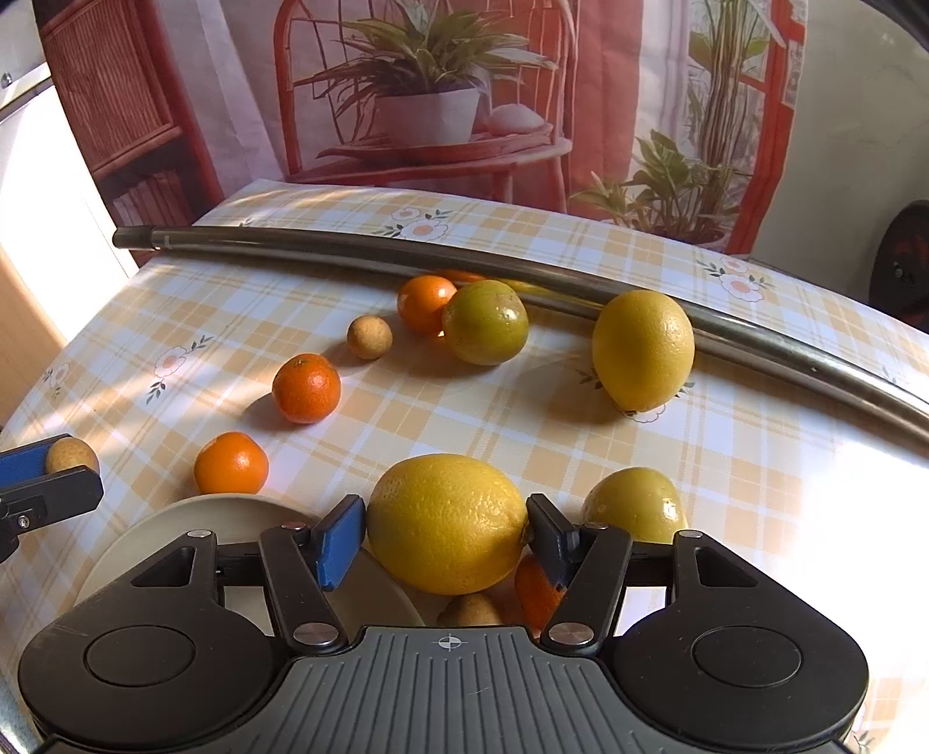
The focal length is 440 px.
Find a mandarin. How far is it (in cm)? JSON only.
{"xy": [425, 302], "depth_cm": 24.5}
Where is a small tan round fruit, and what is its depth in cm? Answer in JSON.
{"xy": [370, 336], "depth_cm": 24.1}
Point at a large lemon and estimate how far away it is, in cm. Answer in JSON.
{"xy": [447, 522], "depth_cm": 11.6}
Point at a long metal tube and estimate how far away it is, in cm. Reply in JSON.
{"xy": [522, 267], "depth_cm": 25.5}
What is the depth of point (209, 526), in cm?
17.8
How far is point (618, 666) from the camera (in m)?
0.050
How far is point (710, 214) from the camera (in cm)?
65.8
